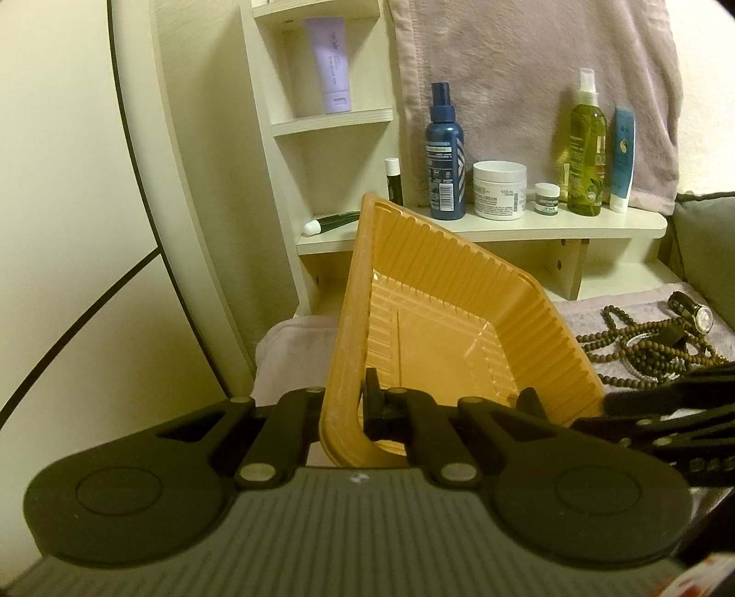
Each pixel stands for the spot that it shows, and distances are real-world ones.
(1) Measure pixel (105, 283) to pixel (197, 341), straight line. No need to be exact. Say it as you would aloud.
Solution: Twenty-one centimetres
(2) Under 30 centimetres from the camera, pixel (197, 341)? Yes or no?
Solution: No
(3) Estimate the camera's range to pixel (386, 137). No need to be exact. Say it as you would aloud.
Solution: Thirty-eight centimetres
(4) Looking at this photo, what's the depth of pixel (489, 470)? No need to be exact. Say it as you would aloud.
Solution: Seven centimetres
